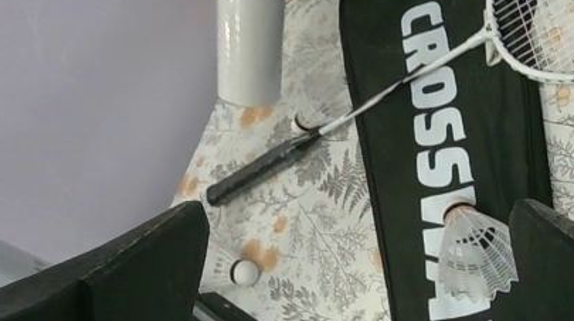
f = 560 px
1. In the camera's view, shifting the gripper which way, left or right, would widen the sideways gap to the white plastic shuttlecock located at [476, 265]?
Left.
2. Seen from the wrist camera, if the gripper carried a box over to the white plastic shuttlecock, which way would the gripper move, left or right?
Right.
